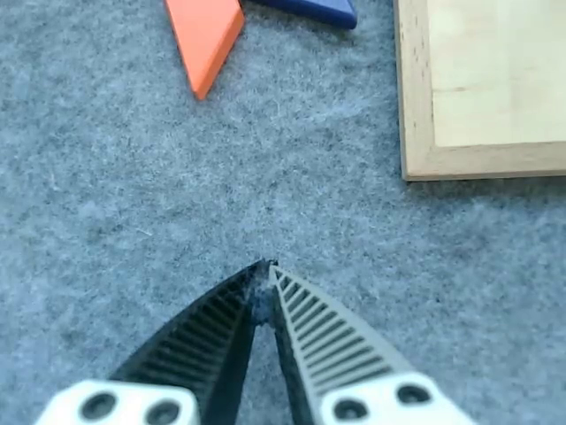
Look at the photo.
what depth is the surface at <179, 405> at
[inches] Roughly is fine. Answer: 3 in
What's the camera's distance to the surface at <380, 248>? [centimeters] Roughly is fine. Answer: 13 cm
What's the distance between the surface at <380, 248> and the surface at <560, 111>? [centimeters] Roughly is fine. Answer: 7 cm
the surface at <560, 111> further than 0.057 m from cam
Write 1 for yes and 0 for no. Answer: 1
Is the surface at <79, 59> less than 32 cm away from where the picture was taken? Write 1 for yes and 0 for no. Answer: 1
